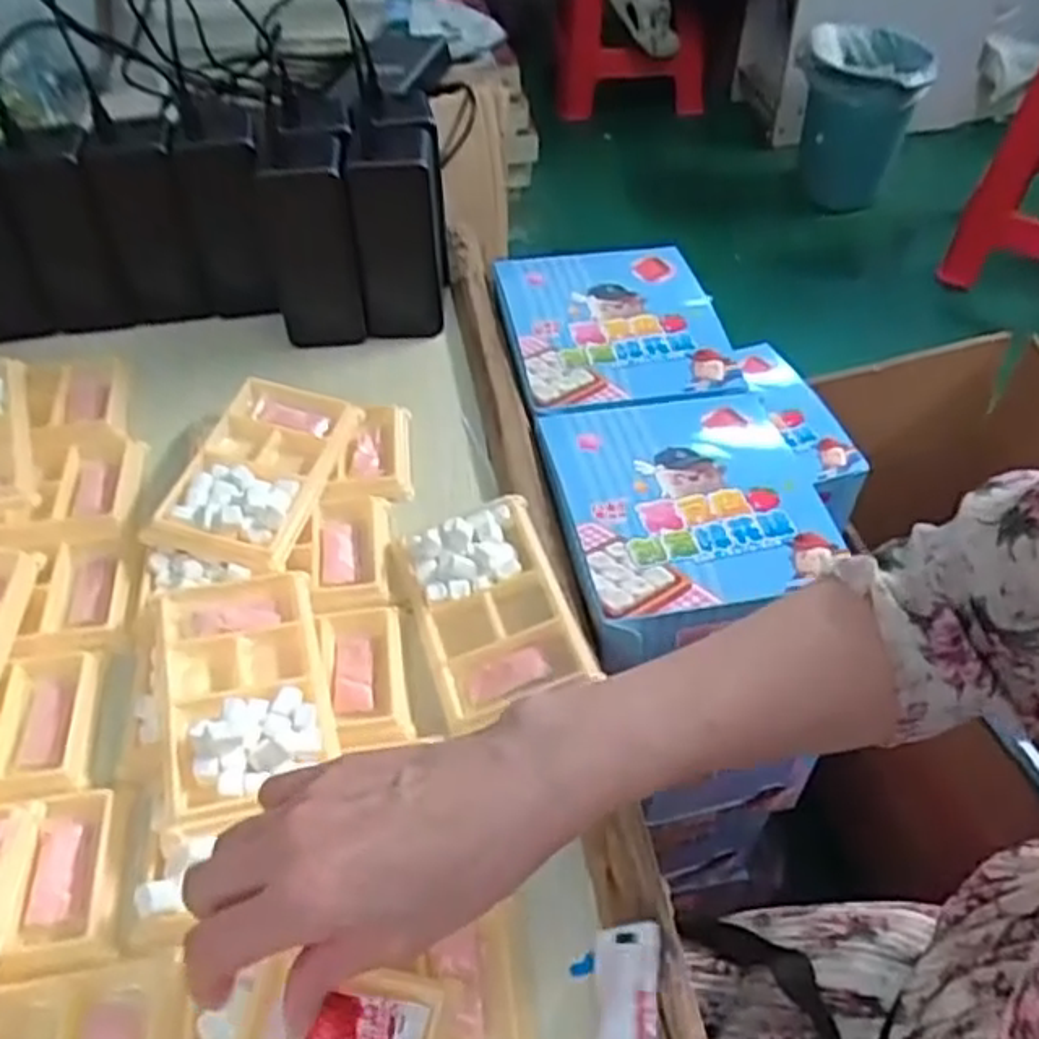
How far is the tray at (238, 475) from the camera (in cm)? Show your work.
Edges: (295, 387), (207, 558)
Real size ≈ 11.3 cm
Size in the image = √((295 - 207)² + (558 - 387)²) = 192 px
Focal length ≈ 940 px
Depth = focal length · real size / size in the image = 940 · 11.3 / 192 = 55.3 cm
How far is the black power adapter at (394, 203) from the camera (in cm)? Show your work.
Edges: (384, 98), (413, 339)
Real size ≈ 16.6 cm
Size in the image = √((413 - 384)² + (339 - 98)²) = 243 px
Depth = focal length · real size / size in the image = 940 · 16.6 / 243 = 64.2 cm
